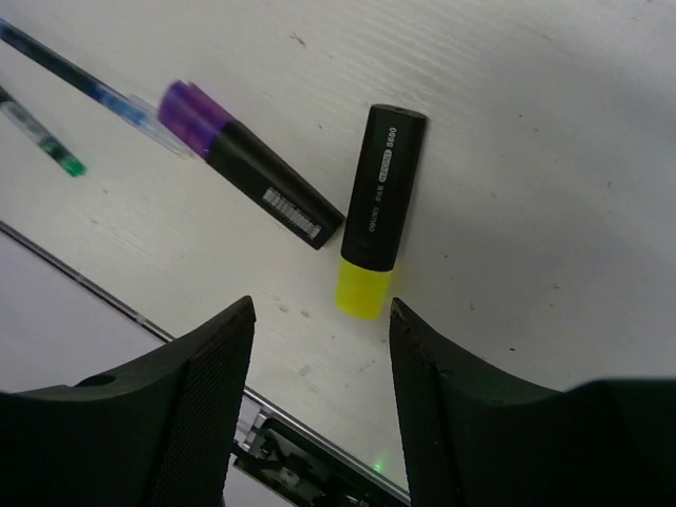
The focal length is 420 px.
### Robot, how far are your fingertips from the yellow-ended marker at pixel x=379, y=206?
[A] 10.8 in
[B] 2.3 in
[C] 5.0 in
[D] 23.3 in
B

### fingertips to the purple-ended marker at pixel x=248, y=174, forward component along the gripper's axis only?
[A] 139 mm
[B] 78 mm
B

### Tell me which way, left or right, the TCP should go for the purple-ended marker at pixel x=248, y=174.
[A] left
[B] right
A

